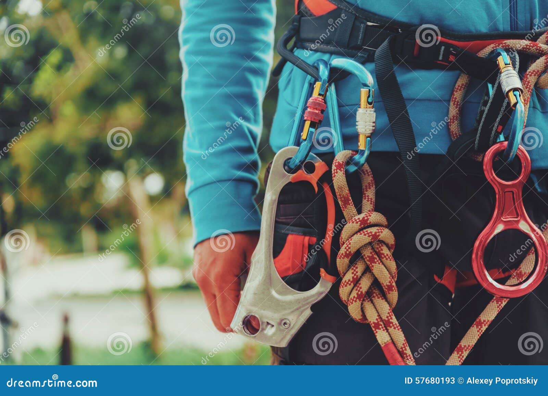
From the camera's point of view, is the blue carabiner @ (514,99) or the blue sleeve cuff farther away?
blue sleeve cuff
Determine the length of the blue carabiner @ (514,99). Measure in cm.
10.5
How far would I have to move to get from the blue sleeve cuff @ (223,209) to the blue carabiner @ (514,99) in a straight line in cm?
32.8
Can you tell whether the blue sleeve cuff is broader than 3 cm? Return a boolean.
true
